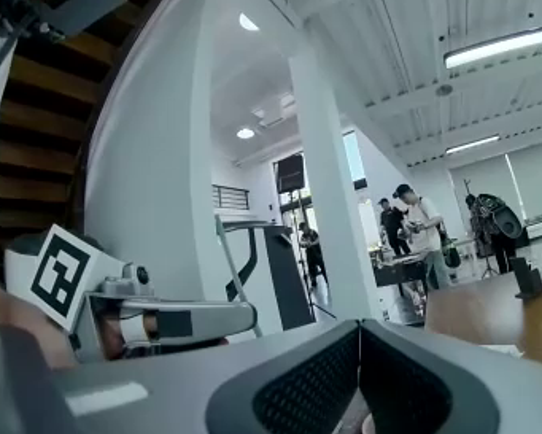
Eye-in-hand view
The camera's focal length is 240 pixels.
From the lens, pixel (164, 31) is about 4.2 feet away.
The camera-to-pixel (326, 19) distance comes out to 5.4 feet.
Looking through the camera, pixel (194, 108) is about 3.2 feet away.
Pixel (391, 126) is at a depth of 11.4 feet.
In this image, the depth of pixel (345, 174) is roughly 4.9 feet.
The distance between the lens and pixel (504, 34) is 4.1 feet.
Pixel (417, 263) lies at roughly 5.2 feet from the camera.
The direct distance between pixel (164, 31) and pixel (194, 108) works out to 2.7 feet.
